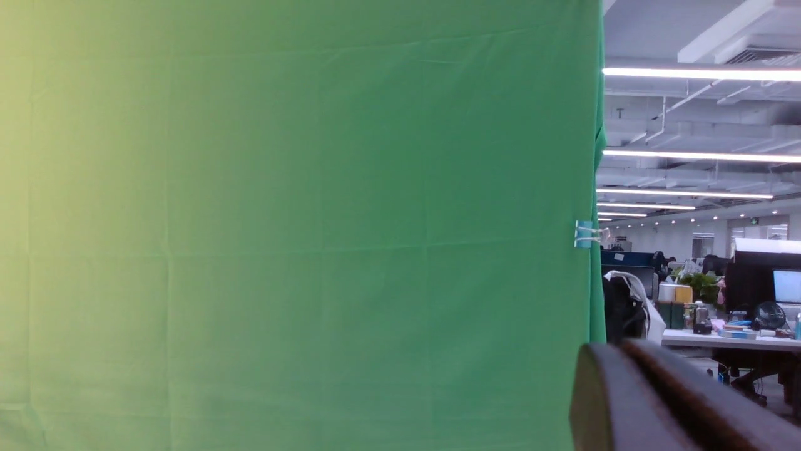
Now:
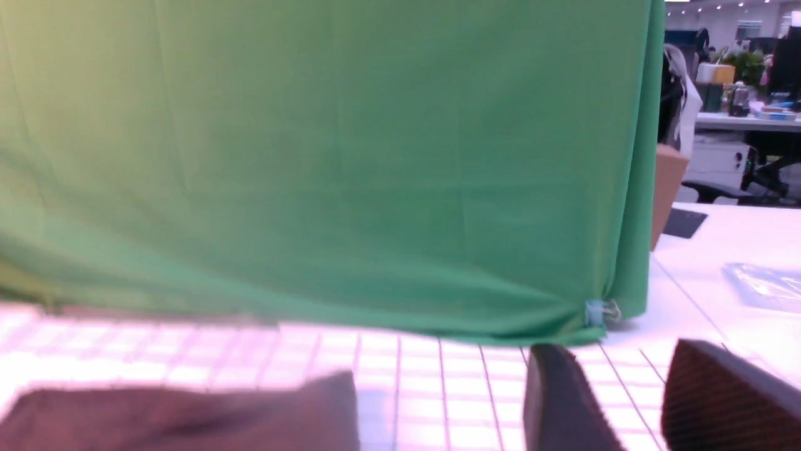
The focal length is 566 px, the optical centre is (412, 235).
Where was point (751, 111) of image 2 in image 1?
[713, 329]
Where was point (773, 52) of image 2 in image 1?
[724, 274]
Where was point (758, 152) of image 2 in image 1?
[729, 366]
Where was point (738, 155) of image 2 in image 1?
[709, 371]
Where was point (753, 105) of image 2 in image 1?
[714, 323]
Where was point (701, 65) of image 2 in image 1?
[661, 285]
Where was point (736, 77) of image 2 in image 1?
[694, 297]
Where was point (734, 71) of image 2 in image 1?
[692, 291]
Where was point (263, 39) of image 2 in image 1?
[260, 322]
